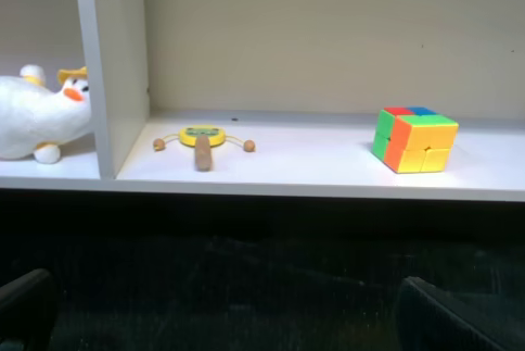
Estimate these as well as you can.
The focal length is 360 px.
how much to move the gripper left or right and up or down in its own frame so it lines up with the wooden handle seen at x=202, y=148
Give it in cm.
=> Left: 2.8cm, down: 7.2cm
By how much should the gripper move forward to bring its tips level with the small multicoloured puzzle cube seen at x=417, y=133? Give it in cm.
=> 22.7cm
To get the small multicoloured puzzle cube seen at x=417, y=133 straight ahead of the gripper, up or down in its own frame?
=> Down
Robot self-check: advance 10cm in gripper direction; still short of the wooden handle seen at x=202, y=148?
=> Yes
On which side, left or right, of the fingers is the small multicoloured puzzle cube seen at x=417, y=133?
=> Right
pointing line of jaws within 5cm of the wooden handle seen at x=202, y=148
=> No
